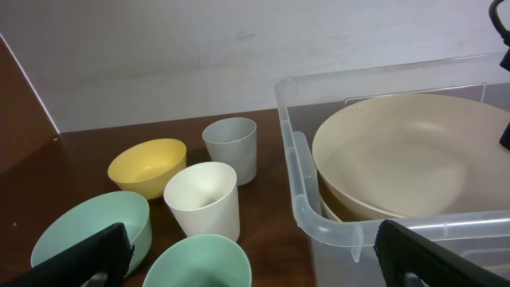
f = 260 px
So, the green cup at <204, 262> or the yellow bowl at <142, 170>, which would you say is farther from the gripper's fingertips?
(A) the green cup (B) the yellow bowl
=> B
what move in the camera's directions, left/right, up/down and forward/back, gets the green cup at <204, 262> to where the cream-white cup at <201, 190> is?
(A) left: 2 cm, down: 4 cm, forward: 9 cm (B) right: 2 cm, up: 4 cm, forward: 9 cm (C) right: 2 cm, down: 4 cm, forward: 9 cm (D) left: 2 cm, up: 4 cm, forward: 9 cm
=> D
